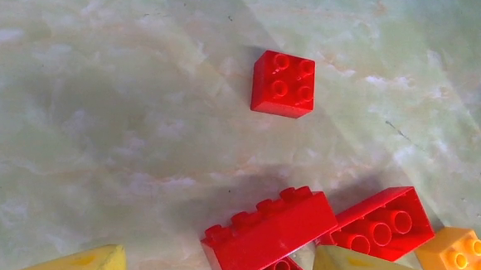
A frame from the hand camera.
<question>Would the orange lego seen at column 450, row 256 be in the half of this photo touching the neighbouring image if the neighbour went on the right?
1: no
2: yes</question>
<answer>2: yes</answer>
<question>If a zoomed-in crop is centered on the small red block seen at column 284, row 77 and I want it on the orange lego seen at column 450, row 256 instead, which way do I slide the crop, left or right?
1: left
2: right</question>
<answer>2: right</answer>
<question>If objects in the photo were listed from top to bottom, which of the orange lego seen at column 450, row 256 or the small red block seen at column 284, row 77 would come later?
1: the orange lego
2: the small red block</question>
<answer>1: the orange lego</answer>
